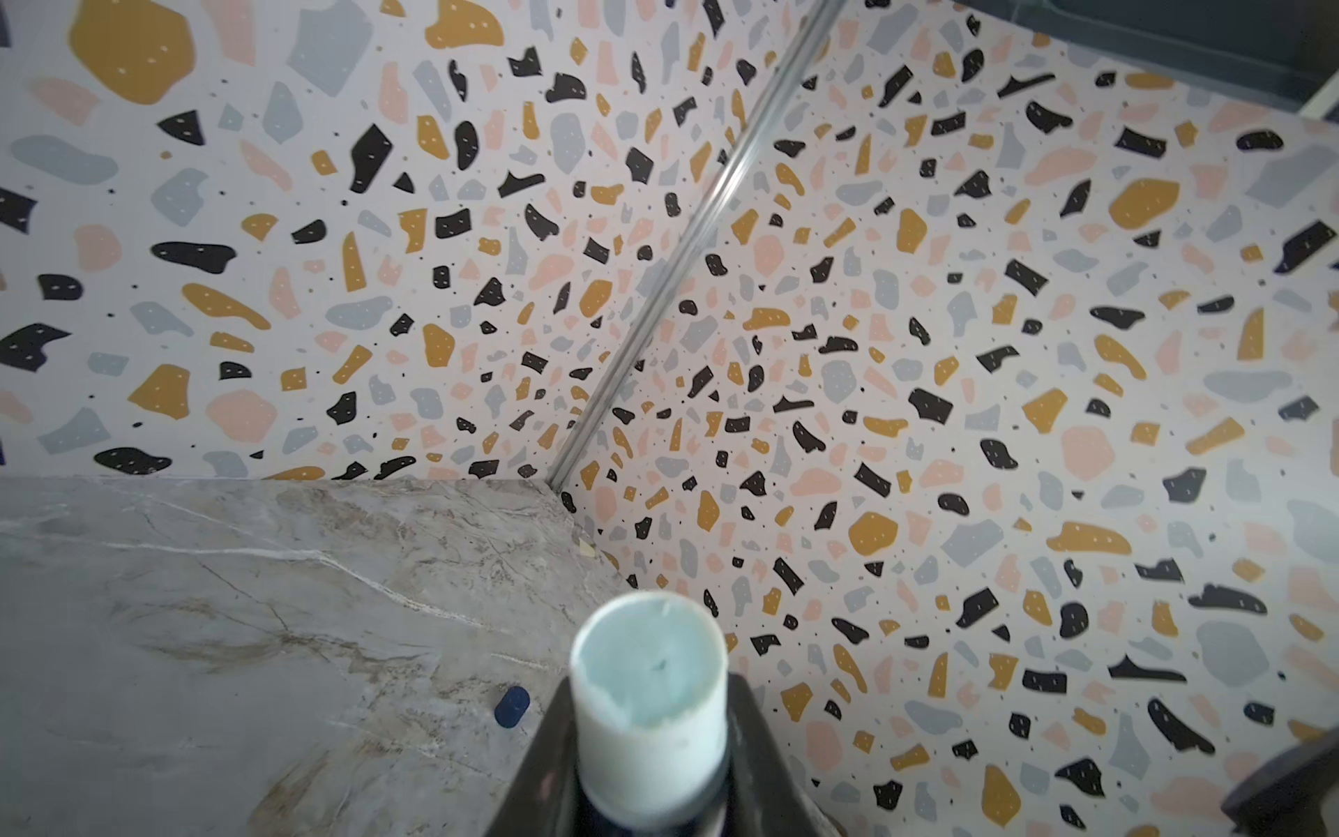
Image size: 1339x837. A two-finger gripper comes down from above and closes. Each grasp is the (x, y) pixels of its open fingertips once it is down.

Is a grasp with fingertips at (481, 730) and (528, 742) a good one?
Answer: No

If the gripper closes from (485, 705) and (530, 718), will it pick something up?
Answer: Yes

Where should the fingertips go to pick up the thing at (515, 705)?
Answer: [[487, 695], [530, 727]]

